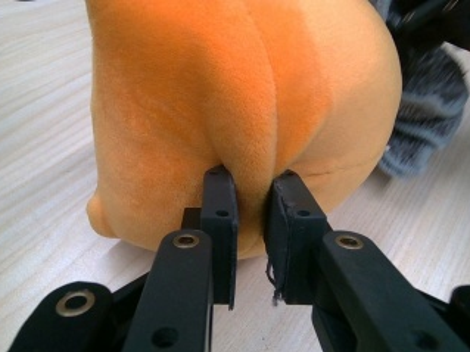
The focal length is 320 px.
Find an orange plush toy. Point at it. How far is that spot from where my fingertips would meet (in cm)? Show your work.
Where the fingertips would meet: at (248, 198), depth ~ 11.4 cm
Orange plush toy: at (240, 111), depth ~ 8.4 cm
Forward = object depth - fingertip depth = 8.4 - 11.4 = -3.0 cm
Right of the fingertips ~ -0.4 cm
Down from the fingertips ~ -2.5 cm
Distance = sqrt(forward**2 + right**2 + down**2) = sqrt((-3.0)**2 + (-0.4)**2 + (-2.5)**2) = 3.9 cm
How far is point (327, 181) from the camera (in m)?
0.126
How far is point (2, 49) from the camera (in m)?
0.243
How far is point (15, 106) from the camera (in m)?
0.208
